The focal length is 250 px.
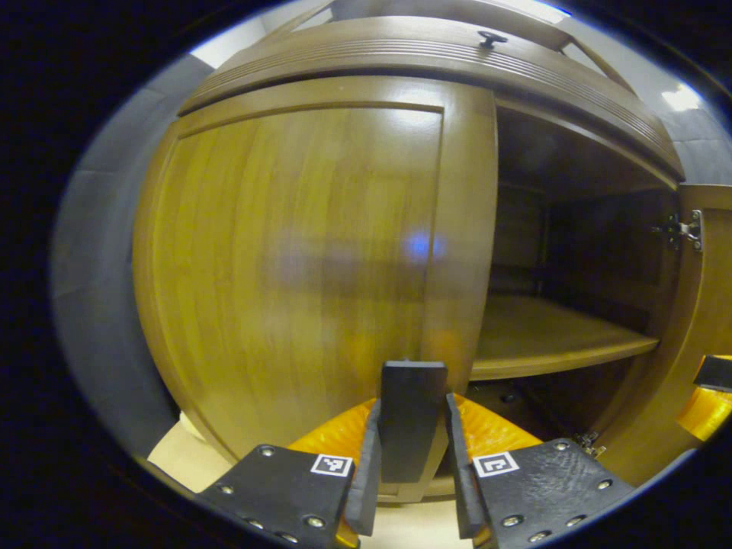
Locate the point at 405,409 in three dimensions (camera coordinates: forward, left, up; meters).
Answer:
(0.100, -0.016, -0.074)

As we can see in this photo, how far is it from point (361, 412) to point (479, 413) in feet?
0.193

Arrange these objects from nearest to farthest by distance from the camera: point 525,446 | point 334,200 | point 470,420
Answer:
1. point 525,446
2. point 470,420
3. point 334,200

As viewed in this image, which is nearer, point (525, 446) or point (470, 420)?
point (525, 446)

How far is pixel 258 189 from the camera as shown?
0.388 ft

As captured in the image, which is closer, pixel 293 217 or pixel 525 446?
pixel 525 446

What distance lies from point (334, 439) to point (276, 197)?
0.132 m

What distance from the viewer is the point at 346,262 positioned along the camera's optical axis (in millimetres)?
120

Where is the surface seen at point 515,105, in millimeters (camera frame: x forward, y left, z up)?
(105, -95, 136)

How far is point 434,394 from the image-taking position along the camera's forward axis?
9.9 centimetres

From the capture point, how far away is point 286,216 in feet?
0.390

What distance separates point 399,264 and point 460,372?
0.080 metres

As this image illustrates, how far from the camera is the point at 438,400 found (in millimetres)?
99

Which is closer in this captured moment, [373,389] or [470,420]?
[470,420]

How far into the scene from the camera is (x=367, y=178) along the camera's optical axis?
0.111 metres

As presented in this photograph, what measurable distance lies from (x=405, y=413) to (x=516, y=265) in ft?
1.479

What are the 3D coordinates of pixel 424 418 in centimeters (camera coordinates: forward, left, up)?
(10.0, -2.6, -8.2)

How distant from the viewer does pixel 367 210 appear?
114 millimetres

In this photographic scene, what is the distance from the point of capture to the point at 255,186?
0.118 metres

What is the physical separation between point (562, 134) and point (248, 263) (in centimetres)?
25.1

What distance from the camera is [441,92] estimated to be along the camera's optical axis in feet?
0.315

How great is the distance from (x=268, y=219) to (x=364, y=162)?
5.9 cm

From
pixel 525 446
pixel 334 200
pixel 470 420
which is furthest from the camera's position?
pixel 334 200
